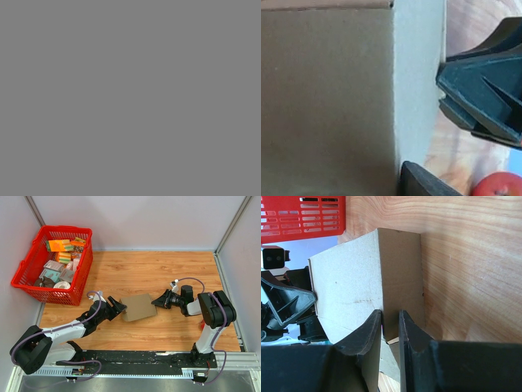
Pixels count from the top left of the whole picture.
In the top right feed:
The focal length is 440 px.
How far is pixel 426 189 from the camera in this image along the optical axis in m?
0.119

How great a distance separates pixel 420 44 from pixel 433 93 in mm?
80

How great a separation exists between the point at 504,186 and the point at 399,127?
0.446 m

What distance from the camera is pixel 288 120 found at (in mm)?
129

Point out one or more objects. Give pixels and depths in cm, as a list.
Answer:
- paper box (328, 114): 12.8 cm

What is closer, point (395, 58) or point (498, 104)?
point (395, 58)

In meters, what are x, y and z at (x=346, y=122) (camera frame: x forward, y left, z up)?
(0.128, 0.014, -0.007)

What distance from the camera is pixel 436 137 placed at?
1.442ft

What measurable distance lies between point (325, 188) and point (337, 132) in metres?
0.020

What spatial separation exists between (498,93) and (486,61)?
0.087 ft

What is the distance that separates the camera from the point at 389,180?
0.436ft

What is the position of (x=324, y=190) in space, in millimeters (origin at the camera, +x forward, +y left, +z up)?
(135, 21, -29)

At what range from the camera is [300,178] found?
13.4cm

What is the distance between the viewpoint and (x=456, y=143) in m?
0.496

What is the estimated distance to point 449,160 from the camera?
48.6cm

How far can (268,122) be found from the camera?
0.426 feet
